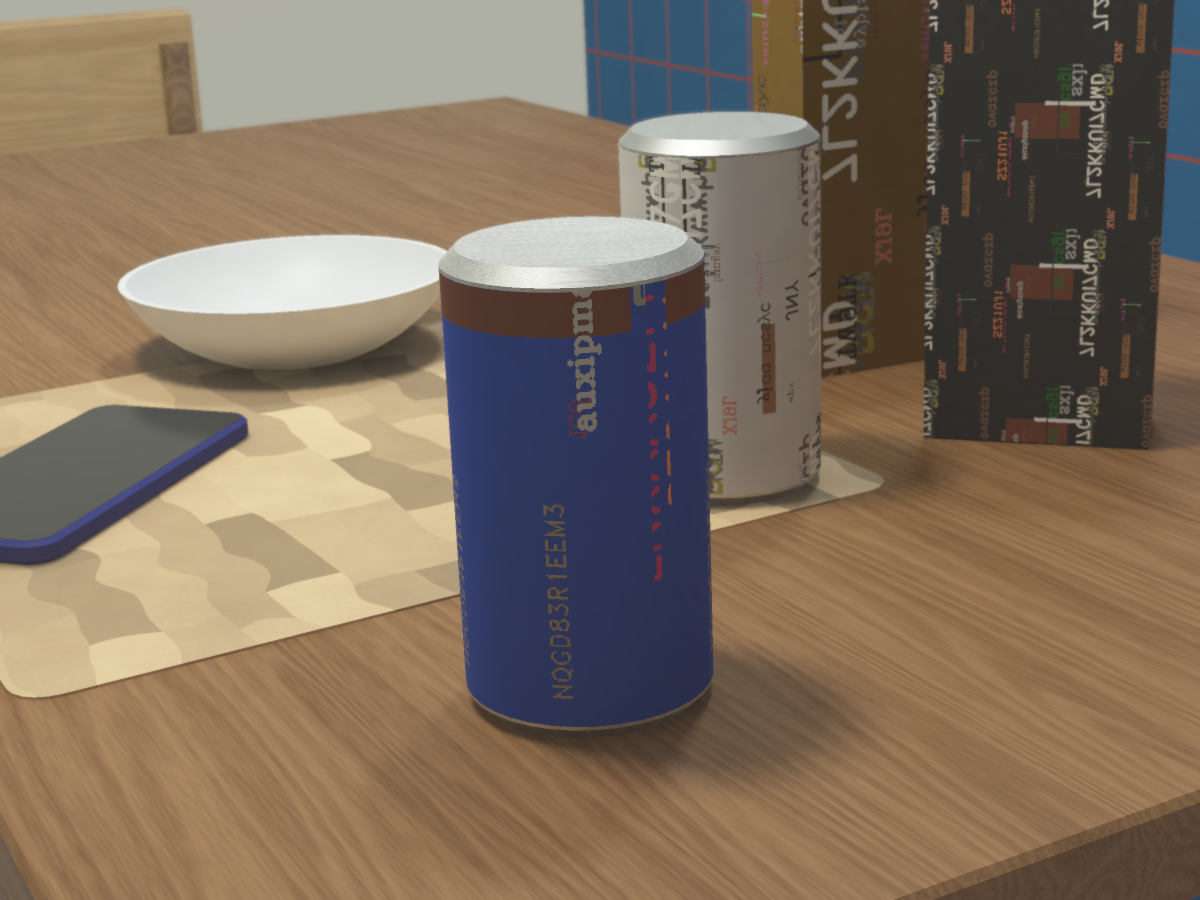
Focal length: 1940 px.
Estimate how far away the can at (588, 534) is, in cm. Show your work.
True size ≈ 13.3 cm
Edges: (568, 217), (602, 736)
Size in the image = √((602 − 568)² + (736 − 217)²) = 520 px
Distance from the camera = focal length × true size / size in the image = 1940 × 13.3 / 520 = 49.6 cm
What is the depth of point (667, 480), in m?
0.473
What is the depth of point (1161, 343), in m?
0.814
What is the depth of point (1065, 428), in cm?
69.0
